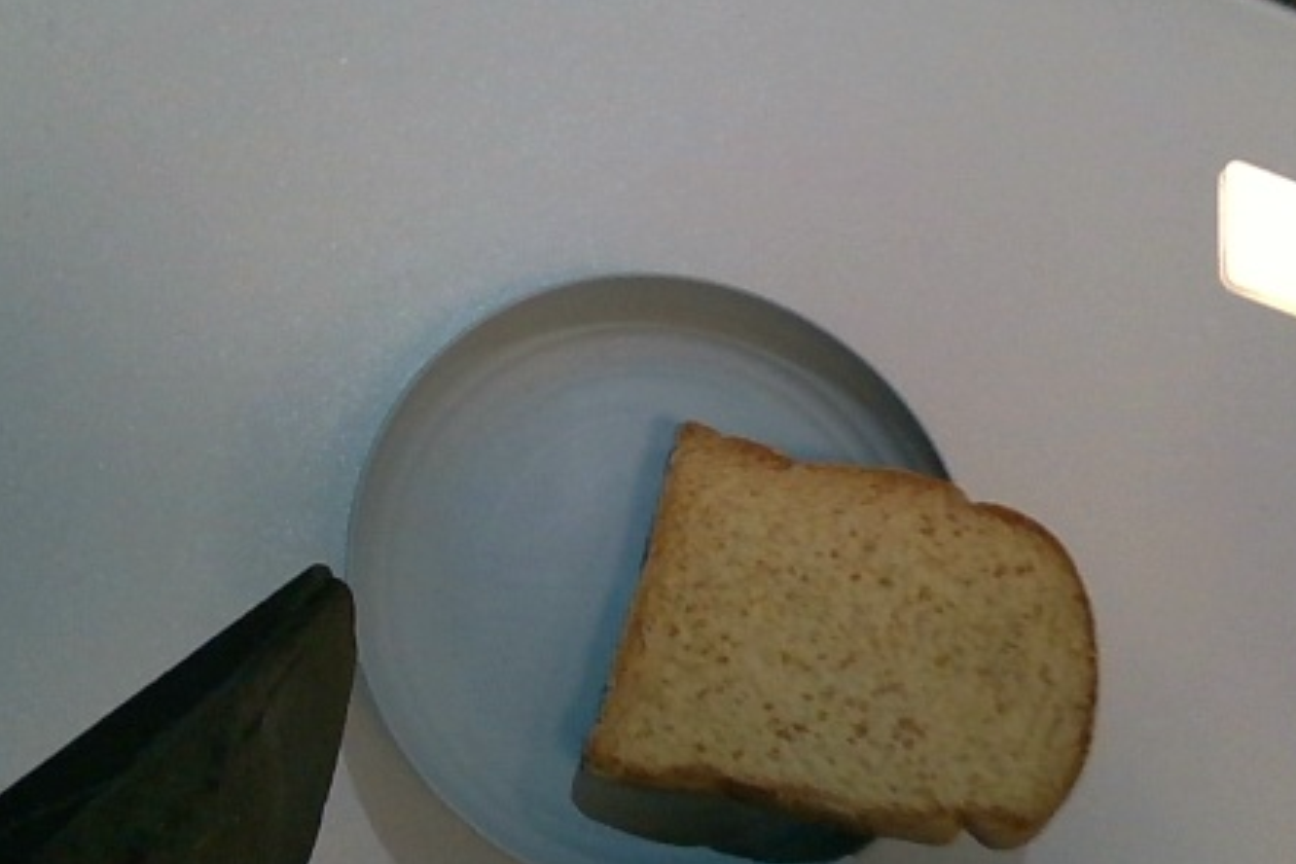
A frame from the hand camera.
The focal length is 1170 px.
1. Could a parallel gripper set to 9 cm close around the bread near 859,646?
No
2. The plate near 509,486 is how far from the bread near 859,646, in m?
Approx. 0.120 m
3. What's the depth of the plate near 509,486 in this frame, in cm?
Approx. 37.1 cm
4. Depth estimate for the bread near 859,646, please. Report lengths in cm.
Approx. 34.2 cm
